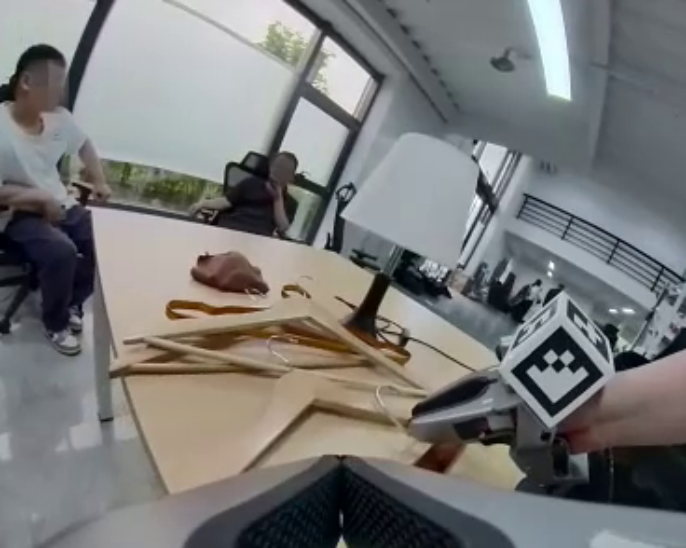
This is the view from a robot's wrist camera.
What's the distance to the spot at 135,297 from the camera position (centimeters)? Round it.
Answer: 34 cm
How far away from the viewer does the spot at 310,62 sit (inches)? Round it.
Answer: 92 in
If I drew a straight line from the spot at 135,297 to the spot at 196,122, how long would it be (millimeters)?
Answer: 2239 mm
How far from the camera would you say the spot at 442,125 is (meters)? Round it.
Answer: 3.60 m
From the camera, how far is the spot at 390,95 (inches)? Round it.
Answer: 112 in
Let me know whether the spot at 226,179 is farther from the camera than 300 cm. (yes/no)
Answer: no
